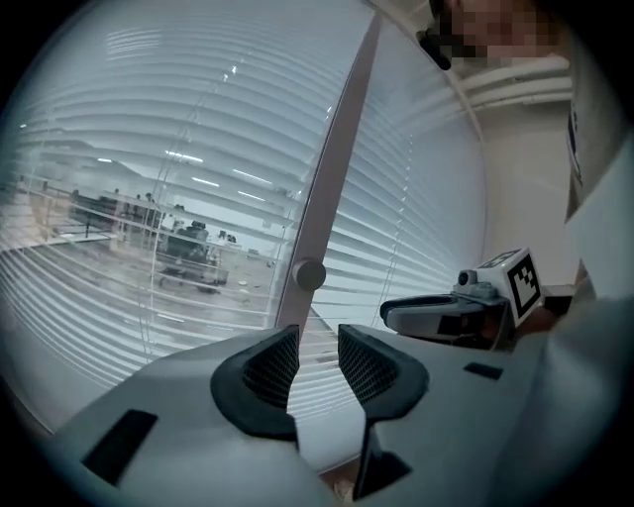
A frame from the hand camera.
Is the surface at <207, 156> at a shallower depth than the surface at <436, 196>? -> yes
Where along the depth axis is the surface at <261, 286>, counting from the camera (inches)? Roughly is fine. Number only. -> 6
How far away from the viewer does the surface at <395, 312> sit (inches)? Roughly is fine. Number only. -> 5
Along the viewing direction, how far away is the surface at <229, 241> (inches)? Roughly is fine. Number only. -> 6
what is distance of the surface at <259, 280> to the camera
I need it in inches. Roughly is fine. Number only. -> 6
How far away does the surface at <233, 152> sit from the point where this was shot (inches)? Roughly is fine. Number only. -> 5
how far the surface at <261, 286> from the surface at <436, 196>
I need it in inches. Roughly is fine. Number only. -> 18
